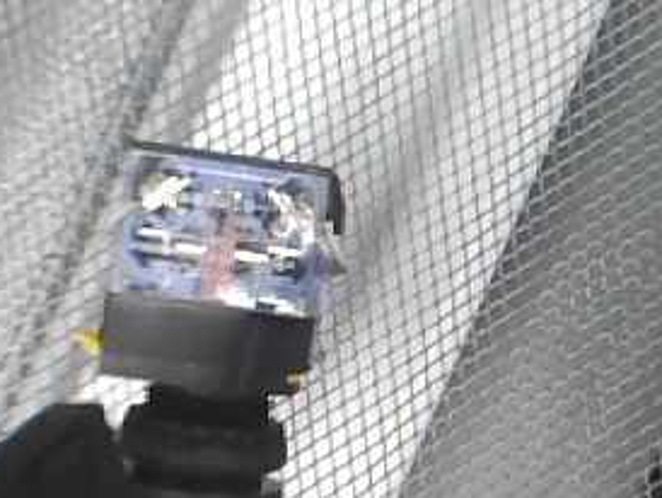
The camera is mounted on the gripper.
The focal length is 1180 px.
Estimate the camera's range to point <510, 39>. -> around 11.7 inches
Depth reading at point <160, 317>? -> around 7.5 inches
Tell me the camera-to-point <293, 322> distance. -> around 7.6 inches
